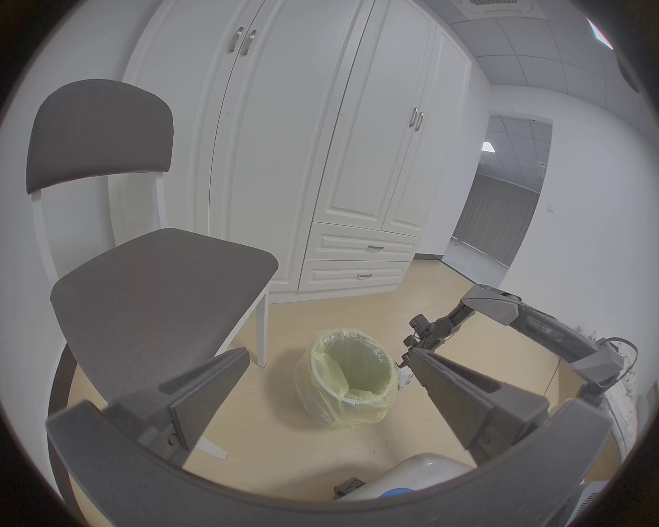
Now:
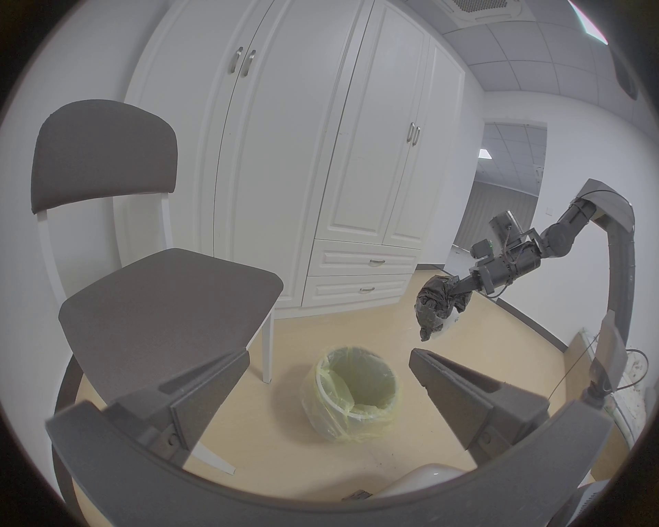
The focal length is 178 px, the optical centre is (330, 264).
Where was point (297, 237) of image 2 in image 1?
[295, 219]
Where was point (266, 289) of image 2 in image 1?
[261, 268]
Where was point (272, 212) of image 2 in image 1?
[269, 193]
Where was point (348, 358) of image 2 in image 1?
[343, 342]
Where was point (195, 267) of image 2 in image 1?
[188, 246]
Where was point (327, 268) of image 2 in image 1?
[325, 252]
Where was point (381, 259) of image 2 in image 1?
[380, 245]
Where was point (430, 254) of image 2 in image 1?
[429, 243]
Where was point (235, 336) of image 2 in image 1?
[225, 313]
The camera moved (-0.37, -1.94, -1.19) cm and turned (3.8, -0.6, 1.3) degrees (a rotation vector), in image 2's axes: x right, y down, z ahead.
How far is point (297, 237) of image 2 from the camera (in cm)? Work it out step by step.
Match in image 1: (295, 219)
Lens distortion: small
Without the rotation = (295, 219) rotated by (-3.8, 0.6, -1.3) degrees = (297, 232)
Shift in y = 232 - 237 = -5 px, too small to triangulate
Estimated depth ≈ 72.5 cm
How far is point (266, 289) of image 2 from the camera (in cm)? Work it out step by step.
Match in image 1: (261, 268)
Lens distortion: small
Without the rotation = (261, 268) rotated by (-3.8, 0.6, -1.3) degrees = (263, 281)
Shift in y = 281 - 289 = -8 px, too small to triangulate
Estimated depth ≈ 35.9 cm
